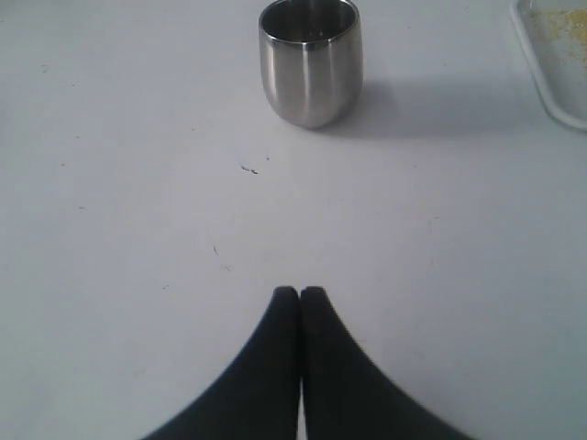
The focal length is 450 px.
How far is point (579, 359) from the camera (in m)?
0.211
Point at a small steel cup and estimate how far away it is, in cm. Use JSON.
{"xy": [310, 45], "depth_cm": 28.3}
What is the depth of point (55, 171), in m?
0.338
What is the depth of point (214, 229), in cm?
28.6
